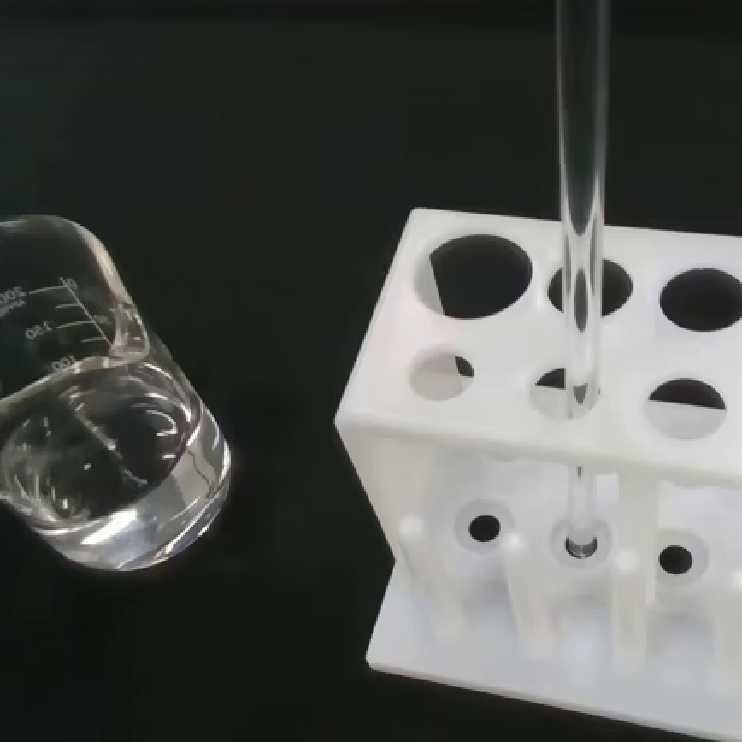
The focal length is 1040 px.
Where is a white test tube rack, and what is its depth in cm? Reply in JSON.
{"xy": [739, 351], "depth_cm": 24.6}
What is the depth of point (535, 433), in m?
0.240
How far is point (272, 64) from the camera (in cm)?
47.0
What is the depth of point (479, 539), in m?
0.326
